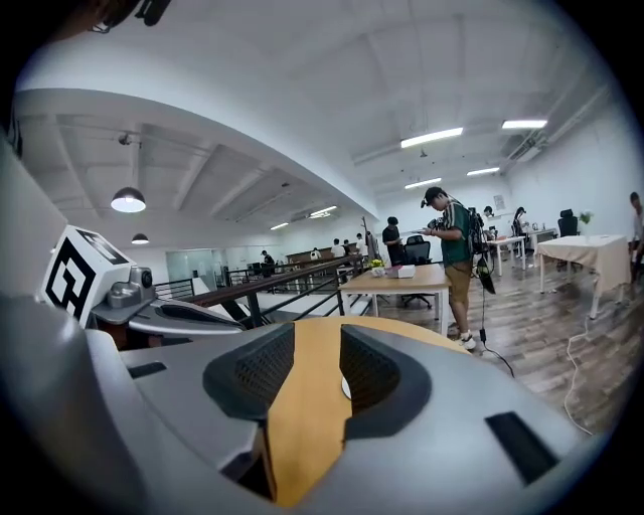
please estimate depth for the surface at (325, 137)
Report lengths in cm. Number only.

241

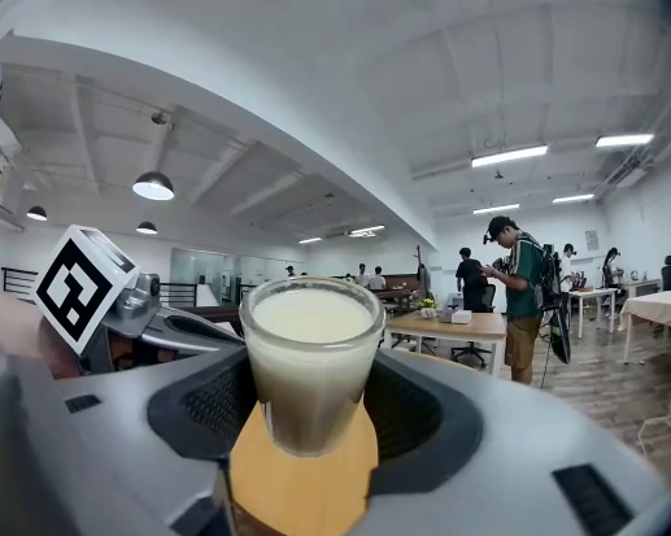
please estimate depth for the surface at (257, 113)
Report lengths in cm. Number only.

96

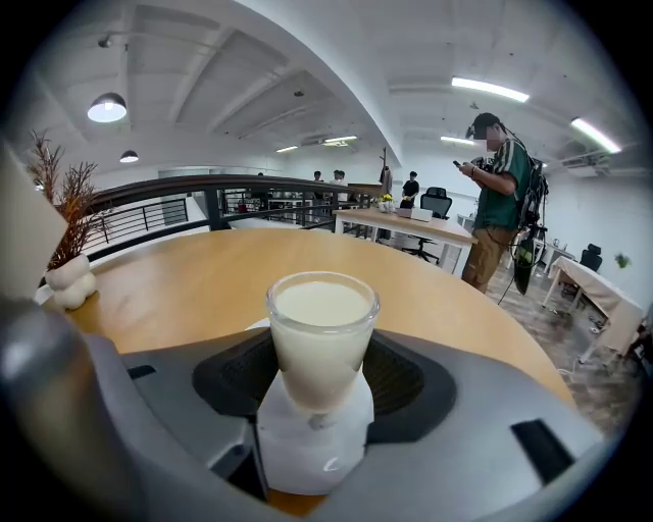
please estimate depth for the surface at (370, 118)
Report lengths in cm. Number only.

184

